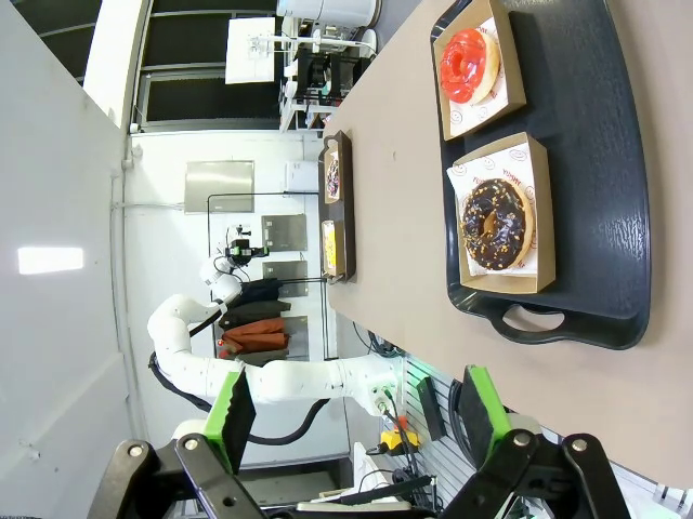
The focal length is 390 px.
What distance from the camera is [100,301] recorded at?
3.142m

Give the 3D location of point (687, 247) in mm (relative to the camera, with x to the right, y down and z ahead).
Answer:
(237, -15, 201)

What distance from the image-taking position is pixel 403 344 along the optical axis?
0.710m

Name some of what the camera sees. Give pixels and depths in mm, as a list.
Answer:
- dark chocolate donut (495, 224): 373 mm
- red donut (468, 65): 381 mm

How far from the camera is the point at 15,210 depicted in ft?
5.578

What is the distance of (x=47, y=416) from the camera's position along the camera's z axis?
1.876 m

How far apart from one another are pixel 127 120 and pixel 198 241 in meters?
1.617

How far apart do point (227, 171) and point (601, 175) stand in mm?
4295

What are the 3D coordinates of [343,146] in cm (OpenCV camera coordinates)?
(-0.9, -29.6, 92.7)

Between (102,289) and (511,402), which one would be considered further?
(102,289)

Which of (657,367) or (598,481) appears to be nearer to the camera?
(598,481)

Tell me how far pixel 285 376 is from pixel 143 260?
11.729 ft

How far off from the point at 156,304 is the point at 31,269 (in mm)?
2102

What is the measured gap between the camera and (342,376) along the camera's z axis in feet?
3.518

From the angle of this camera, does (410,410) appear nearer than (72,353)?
Yes

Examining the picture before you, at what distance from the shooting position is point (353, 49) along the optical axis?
3.003 m

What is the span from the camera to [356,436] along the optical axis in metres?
4.208

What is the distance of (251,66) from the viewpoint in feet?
9.260
